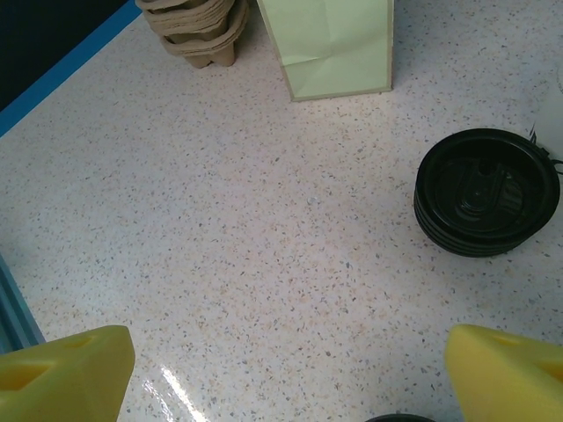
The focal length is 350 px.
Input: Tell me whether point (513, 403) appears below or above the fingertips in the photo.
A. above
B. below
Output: B.
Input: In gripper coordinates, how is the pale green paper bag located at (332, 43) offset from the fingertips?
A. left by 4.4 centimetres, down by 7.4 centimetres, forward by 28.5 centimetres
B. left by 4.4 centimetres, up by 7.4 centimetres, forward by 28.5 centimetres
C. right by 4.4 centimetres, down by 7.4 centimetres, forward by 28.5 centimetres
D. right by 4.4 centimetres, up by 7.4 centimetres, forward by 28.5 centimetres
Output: D.
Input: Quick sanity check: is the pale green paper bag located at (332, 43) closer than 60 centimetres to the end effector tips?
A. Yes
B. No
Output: A.
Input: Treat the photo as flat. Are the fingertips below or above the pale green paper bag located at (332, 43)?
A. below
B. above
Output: A.
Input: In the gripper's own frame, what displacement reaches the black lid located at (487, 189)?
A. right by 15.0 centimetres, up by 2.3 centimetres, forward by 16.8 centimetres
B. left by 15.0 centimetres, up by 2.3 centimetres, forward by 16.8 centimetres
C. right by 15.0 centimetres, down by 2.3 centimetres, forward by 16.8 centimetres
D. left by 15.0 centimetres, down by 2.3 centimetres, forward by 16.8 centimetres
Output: C.
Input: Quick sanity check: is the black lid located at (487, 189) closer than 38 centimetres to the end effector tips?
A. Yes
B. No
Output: A.
